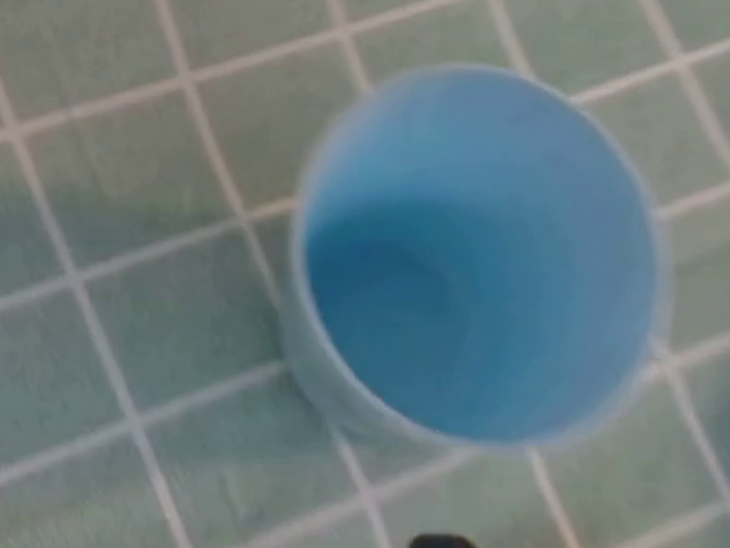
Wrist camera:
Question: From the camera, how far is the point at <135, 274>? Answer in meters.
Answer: 0.293

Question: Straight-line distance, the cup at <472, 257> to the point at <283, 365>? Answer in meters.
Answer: 0.060

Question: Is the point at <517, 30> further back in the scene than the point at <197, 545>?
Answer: yes

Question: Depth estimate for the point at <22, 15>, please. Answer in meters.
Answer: 0.305

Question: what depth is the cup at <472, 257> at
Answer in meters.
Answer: 0.306

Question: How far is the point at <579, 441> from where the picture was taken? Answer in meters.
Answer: 0.314

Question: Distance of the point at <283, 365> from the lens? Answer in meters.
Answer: 0.299

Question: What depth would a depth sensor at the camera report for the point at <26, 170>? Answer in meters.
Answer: 0.289

